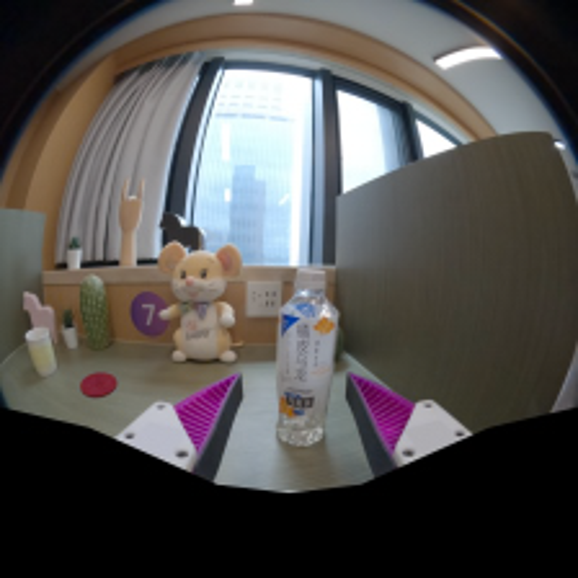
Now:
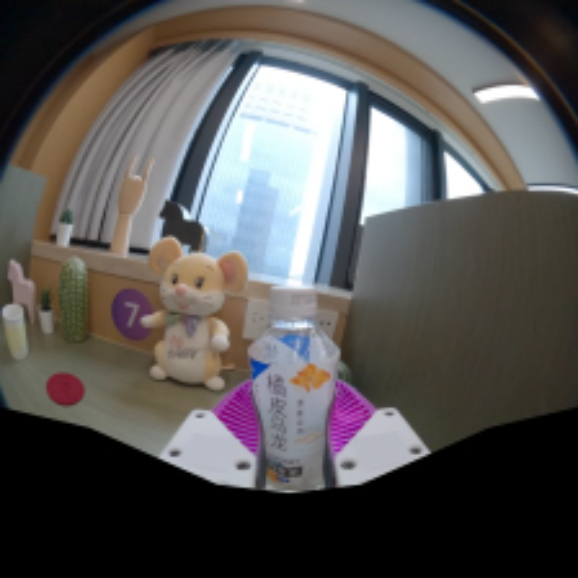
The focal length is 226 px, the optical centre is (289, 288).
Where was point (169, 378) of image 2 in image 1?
[188, 359]
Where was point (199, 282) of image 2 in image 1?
[204, 273]
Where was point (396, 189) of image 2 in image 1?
[375, 164]
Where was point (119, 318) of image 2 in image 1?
[139, 320]
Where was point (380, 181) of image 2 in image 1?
[357, 159]
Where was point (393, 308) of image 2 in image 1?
[367, 269]
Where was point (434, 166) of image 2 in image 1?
[408, 135]
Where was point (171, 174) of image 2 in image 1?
[161, 187]
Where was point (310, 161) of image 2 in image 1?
[288, 151]
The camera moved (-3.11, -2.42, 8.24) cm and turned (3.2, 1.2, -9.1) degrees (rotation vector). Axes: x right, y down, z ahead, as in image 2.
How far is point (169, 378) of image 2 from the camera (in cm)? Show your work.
Match in image 1: (188, 359)
Lens distortion: too large to triangulate
Depth by eye ~ 36.3 cm
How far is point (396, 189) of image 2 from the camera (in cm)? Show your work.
Match in image 1: (375, 164)
Lens distortion: too large to triangulate
Depth by eye ~ 121.8 cm
